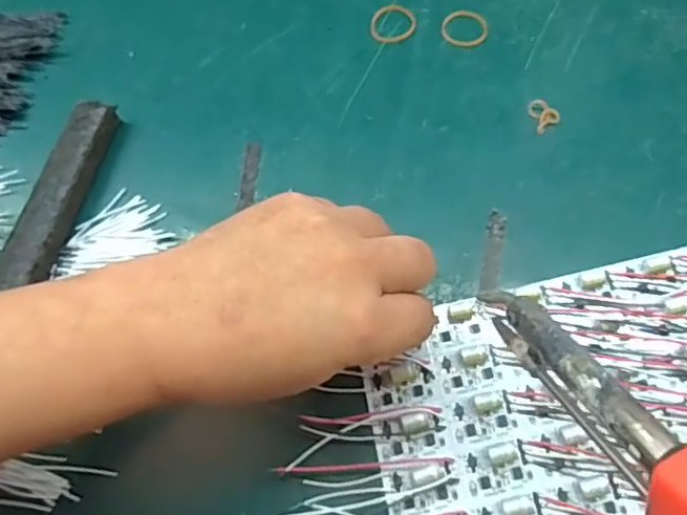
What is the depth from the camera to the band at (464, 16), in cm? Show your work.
Edge pixels: (440, 29), (488, 29)
True size parallel to the image plane ≈ 3.2 cm
Apparent size = 488 - 440 = 48 px
Focal length ≈ 600 px
Distance from the camera = focal length * true size / apparent size = 600 * 3.2 / 48 = 40.0 cm
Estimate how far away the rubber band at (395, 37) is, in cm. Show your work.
Edge pixels: (369, 24), (416, 24)
True size parallel to the image plane ≈ 3.1 cm
Apparent size = 416 - 369 = 47 px
Distance from the camera = focal length * true size / apparent size = 600 * 3.1 / 47 = 39.6 cm
